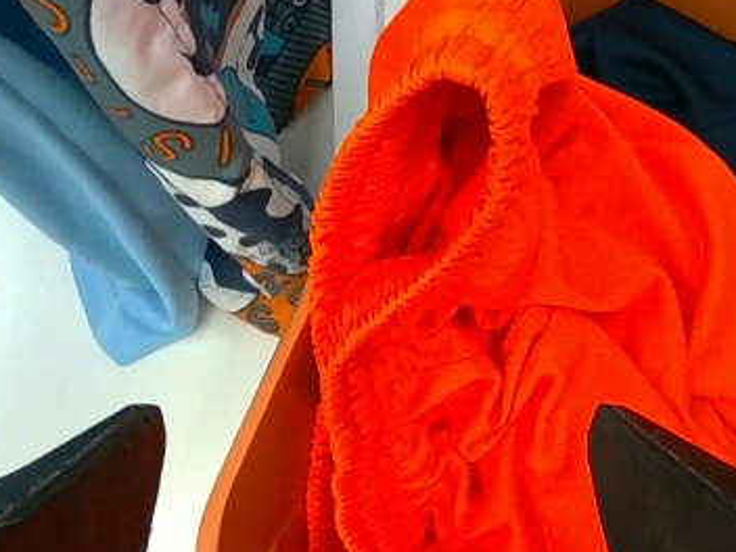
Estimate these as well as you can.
Is it the case that the spot at pixel (576, 7) lies farther from the camera than the spot at pixel (419, 268)? True or false?
true
Work out how far the spot at pixel (270, 486) is from the camera's viewpoint.
302 mm
Guess how far the spot at pixel (433, 484) is from the lens.
328 mm
What's the depth to the spot at pixel (730, 80)?
375 mm
Give me the depth of the spot at pixel (375, 329).
281 mm
Compute the depth of the spot at pixel (341, 99) in camera coordinates.
516 mm
what is distance between the spot at pixel (576, 7) and the spot at pixel (341, 99)
160 mm
